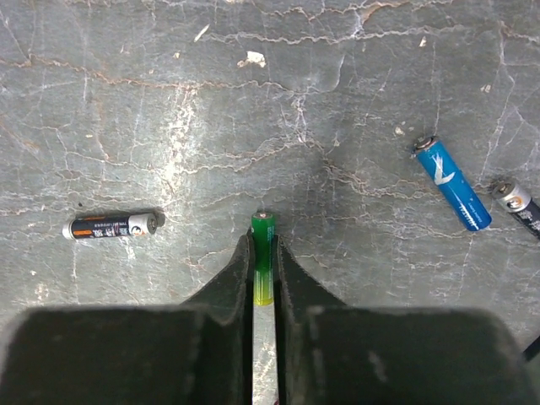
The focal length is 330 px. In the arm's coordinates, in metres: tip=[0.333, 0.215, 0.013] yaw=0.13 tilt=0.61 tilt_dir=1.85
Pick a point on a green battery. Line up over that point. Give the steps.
Green battery: pixel (263, 240)
Going straight down, the gripper lands at: (263, 243)
Error right in the image ≈ 0.001 m
Error up in the image ≈ 0.004 m
Image right, in the arm's axes = (cos(yaw), sin(yaw)) = (cos(0.13), sin(0.13)) = (0.992, 0.130)
Image up, in the arm's axes = (-sin(yaw), cos(yaw)) = (-0.130, 0.992)
Move = error right · image right + error up · image up = 0.001 · (0.992, 0.130) + 0.004 · (-0.130, 0.992) = (0.000, 0.004) m
New position = tip + move = (0.333, 0.215) + (0.000, 0.004) = (0.333, 0.219) m
Length of the move = √(0.000² + 0.004²) = 0.004 m
Lined up to begin with (within 0.02 m)? 0.004 < 0.02, so yes
